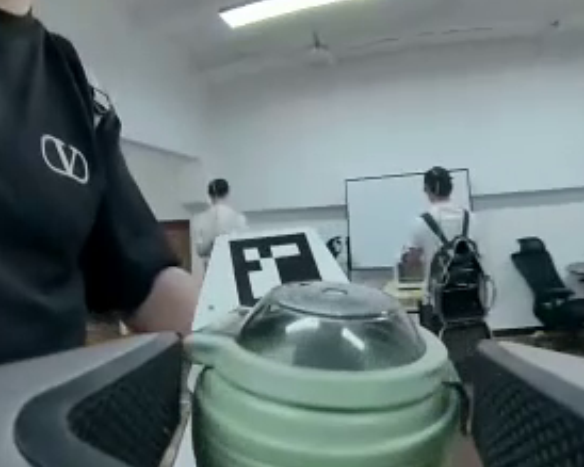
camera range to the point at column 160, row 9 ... 2.70m.
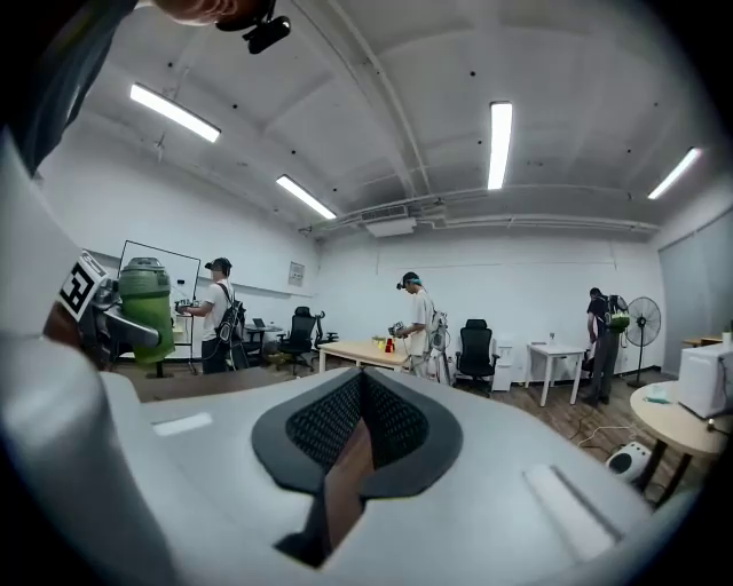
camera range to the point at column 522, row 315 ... 2.35m.
